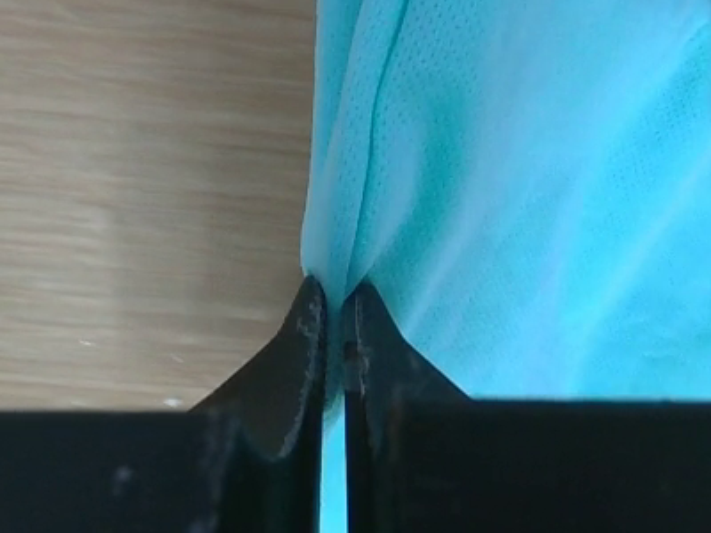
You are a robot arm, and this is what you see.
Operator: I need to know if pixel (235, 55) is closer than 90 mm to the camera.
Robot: No
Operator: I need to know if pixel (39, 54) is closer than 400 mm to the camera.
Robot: Yes
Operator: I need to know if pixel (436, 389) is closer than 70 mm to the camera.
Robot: No
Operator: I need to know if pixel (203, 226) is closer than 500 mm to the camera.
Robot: Yes
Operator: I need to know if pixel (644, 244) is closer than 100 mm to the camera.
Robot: No
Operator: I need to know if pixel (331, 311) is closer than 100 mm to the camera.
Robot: No
